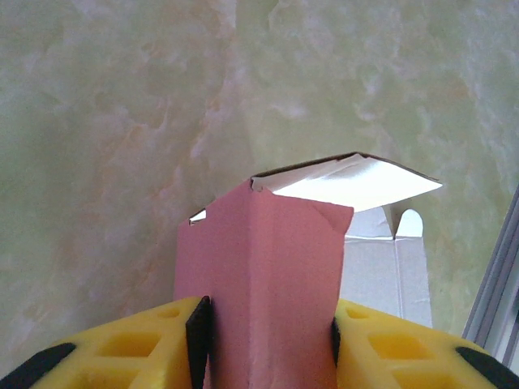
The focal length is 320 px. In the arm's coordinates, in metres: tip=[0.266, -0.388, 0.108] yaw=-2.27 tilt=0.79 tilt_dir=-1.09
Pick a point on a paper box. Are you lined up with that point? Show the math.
Paper box: at (262, 250)
Where the gripper would land if lowered vertically: (263, 293)
Gap right in the image: about -0.012 m
Gap up in the image: about 0.012 m
Image right, in the arm's axes = (cos(yaw), sin(yaw)) = (cos(-2.27), sin(-2.27)) = (-0.644, -0.765)
Image up, in the arm's axes = (-sin(yaw), cos(yaw)) = (0.765, -0.644)
Move = gap right * image right + gap up * image up = -0.012 * (-0.644, -0.765) + 0.012 * (0.765, -0.644) = (0.017, 0.001) m
Target = tip + move = (0.266, -0.388) + (0.017, 0.001) = (0.283, -0.387) m
Length of the move = sqrt(0.017^2 + 0.001^2) = 0.017 m
Lined up (within 0.02 m)? 0.017 < 0.02, so yes
